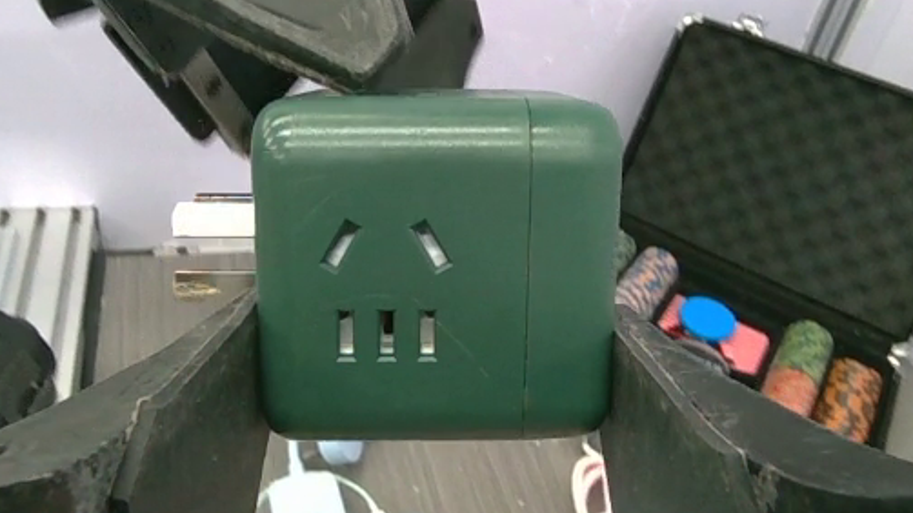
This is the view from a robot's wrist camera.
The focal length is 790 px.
Operator: Grasp planning: width of the green plug? Measure in centimeters. A rough figure will do.
Robot: 5 centimeters
Operator: What's the range from the camera to the green plug? Measure in centimeters. A rough figure will do.
Robot: 12 centimeters
